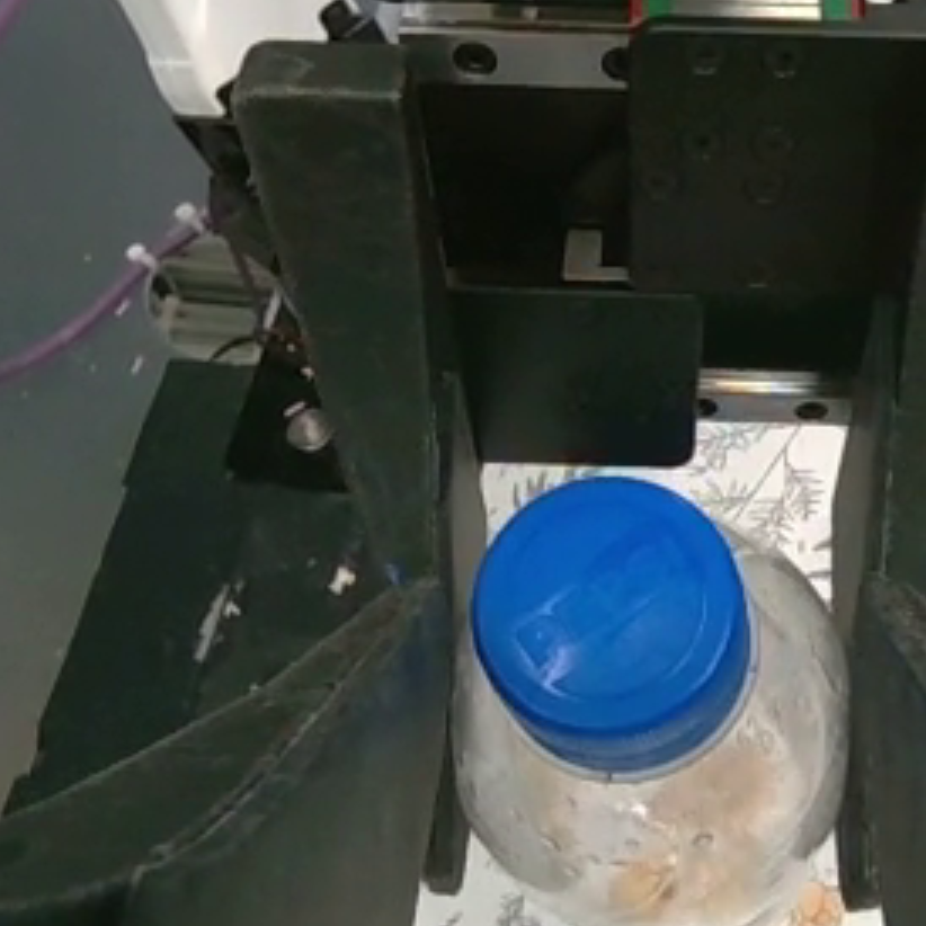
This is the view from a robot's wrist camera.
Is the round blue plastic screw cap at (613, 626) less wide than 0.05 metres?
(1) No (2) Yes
(2)
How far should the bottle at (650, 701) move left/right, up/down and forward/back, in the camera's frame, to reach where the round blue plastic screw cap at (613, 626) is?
0.004 metres left, then 0.007 metres up, then 0.003 metres forward.
